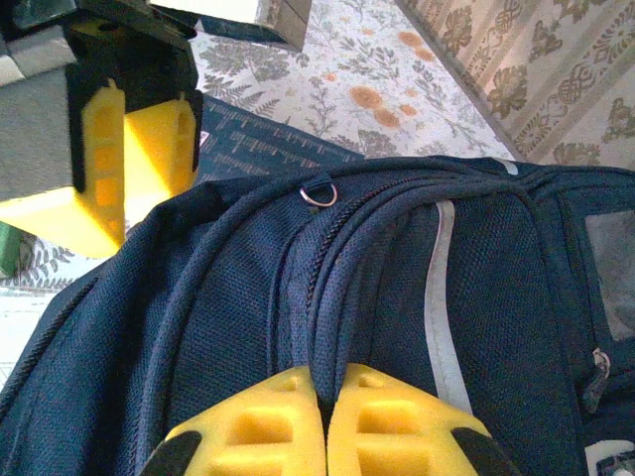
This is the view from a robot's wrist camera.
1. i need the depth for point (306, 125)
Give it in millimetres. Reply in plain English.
The distance between the lens and point (306, 125) is 428 millimetres.
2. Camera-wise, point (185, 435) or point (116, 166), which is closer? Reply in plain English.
Of point (185, 435) and point (116, 166), the one in front from the camera's view is point (185, 435).
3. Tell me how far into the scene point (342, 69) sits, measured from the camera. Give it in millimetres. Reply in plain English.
Point (342, 69) sits 501 millimetres from the camera.
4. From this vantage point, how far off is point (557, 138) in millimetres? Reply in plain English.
Judging by eye, point (557, 138) is 465 millimetres from the camera.
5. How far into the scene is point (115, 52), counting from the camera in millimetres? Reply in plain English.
The distance from the camera to point (115, 52) comes out to 142 millimetres.
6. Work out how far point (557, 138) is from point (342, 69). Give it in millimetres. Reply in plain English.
The distance from point (557, 138) to point (342, 69) is 278 millimetres.
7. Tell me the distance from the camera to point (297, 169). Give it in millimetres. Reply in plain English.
The picture puts point (297, 169) at a depth of 374 millimetres.
